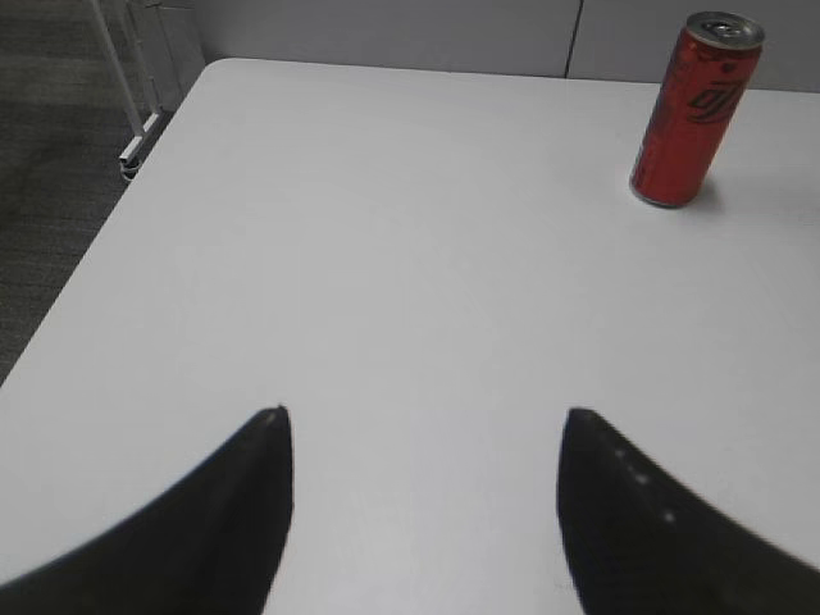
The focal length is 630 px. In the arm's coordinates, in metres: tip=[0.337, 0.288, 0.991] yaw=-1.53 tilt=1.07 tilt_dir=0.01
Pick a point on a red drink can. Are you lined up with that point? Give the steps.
Red drink can: pixel (719, 48)
Spot straight below the gripper: below the picture
Offset right in the picture ≈ 0.207 m
Offset up in the picture ≈ 0.351 m
Picture right, in the arm's axes = (cos(yaw), sin(yaw)) = (cos(-1.53), sin(-1.53)) = (0.041, -0.999)
Picture up, in the arm's axes = (-sin(yaw), cos(yaw)) = (0.999, 0.041)
Move = offset right · picture right + offset up · picture up = 0.207 · (0.041, -0.999) + 0.351 · (0.999, 0.041) = (0.359, -0.192) m
Goal = tip + move = (0.337, 0.288) + (0.359, -0.192) = (0.696, 0.096) m
Distance to move = √(0.359² + (-0.192)²) = 0.407 m
Lined up (within 0.02 m)? 0.407 ≥ 0.02, so no
